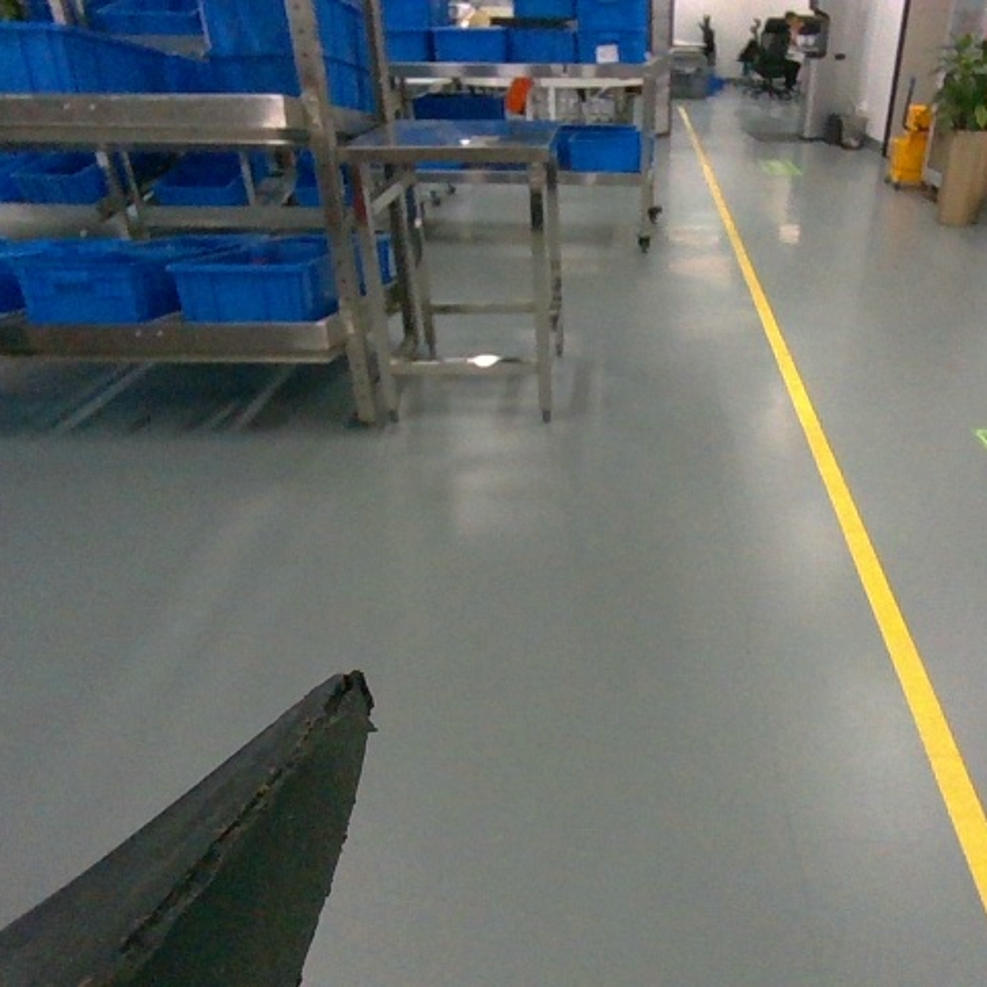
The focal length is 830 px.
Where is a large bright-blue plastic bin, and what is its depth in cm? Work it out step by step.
Position in the image: (282, 278)
Endpoints: (182, 299), (332, 273)
Apparent span = √((332 − 182)² + (299 − 273)²) = 152 px
Actual span ≈ 38.5 cm
Distance = focal length × actual span / apparent span = 830 × 38.5 / 152 = 210.2 cm
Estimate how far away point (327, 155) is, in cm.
205.5
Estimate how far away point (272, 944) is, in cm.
7.8
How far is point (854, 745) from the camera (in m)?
1.410
